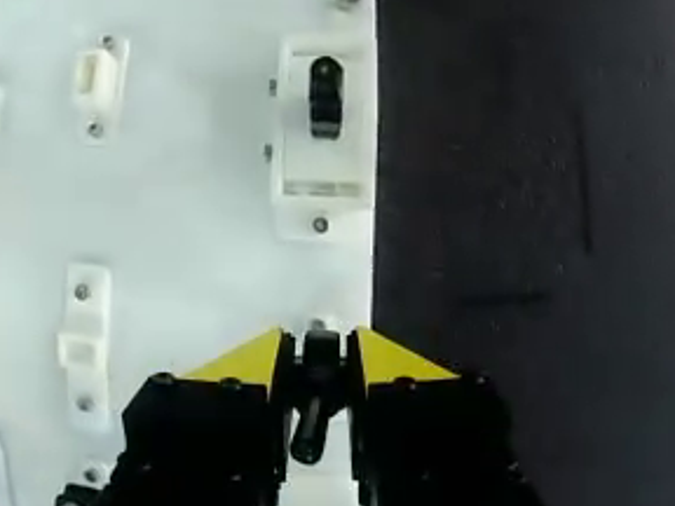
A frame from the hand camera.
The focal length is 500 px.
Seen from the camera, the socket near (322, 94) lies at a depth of 0.11 m.
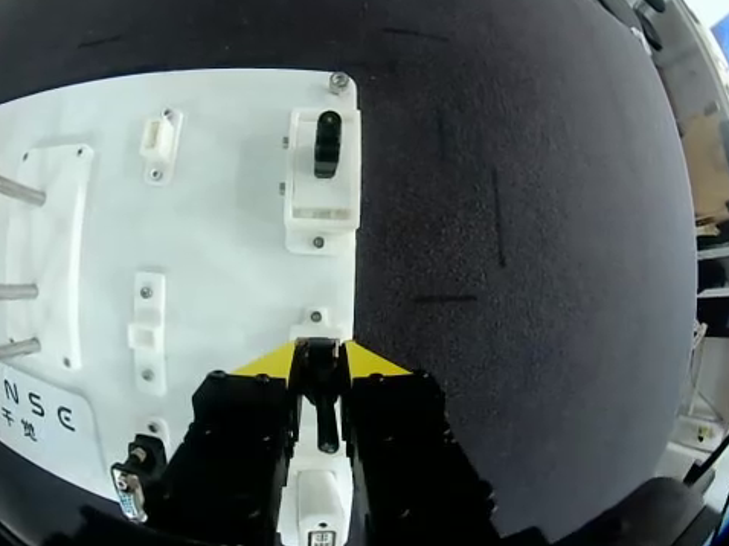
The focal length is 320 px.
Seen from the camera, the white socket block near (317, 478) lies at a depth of 0.11 m.
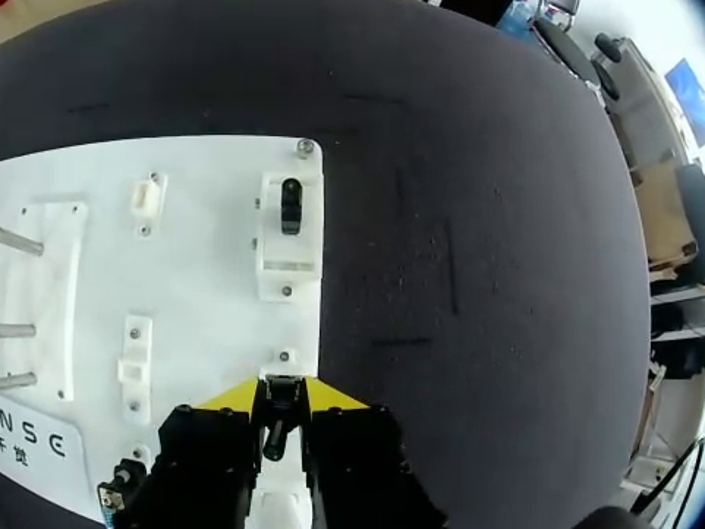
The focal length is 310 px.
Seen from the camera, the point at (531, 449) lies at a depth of 0.18 m.
